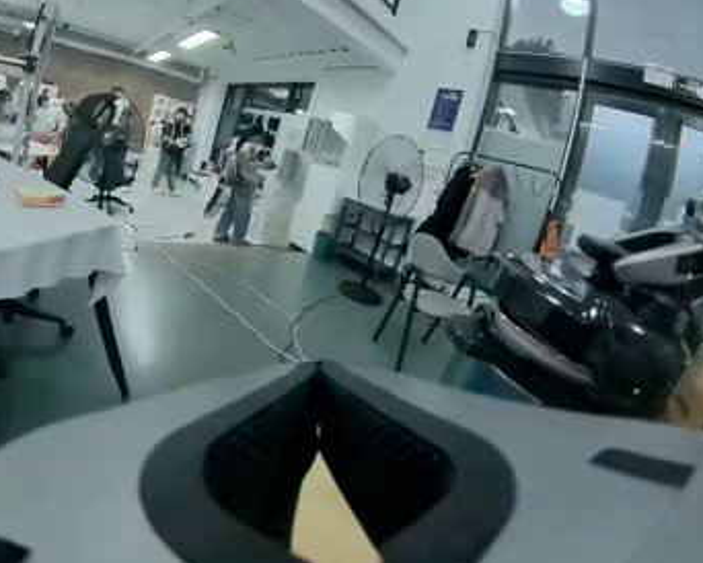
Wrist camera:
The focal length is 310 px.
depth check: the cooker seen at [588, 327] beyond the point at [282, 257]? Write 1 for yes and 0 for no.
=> 0
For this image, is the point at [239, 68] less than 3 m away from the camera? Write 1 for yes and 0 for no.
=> 0
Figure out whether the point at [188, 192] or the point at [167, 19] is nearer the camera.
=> the point at [167, 19]
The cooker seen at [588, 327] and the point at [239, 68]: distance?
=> ~6.01 m
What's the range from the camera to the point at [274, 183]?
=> ~3.85 m
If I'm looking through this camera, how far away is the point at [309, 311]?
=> ~2.26 m
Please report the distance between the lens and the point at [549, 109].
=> ~2.51 m
